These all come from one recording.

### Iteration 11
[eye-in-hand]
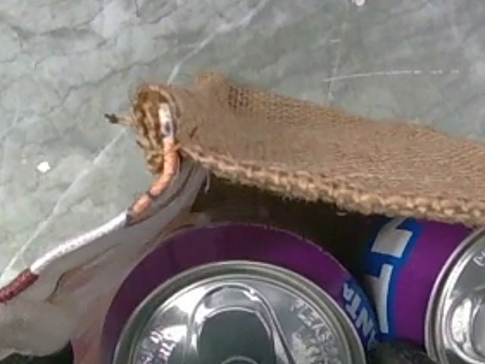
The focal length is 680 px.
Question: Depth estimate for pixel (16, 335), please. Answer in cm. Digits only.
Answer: 10.7

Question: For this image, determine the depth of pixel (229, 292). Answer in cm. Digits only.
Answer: 13.6

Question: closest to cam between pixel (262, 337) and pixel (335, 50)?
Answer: pixel (262, 337)

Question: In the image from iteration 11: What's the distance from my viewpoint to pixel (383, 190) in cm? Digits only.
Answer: 10.2

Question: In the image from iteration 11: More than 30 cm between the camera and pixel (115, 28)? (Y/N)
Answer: N


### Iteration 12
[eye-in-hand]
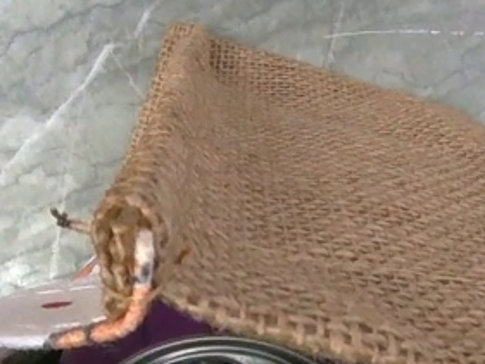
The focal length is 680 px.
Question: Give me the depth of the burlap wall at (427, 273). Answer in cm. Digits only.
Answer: 8.5

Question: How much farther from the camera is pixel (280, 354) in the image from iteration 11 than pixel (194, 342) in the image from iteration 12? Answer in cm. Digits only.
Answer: 2.6

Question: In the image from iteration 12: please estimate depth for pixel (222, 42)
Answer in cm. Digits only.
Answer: 20.4

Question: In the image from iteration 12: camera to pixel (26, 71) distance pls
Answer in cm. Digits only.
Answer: 20.7

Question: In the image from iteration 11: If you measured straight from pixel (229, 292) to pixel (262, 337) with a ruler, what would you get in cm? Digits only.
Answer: 1.2

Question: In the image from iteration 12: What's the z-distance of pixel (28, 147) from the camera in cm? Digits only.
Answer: 21.2

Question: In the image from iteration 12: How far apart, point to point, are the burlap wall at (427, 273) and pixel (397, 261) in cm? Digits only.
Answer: 0.4

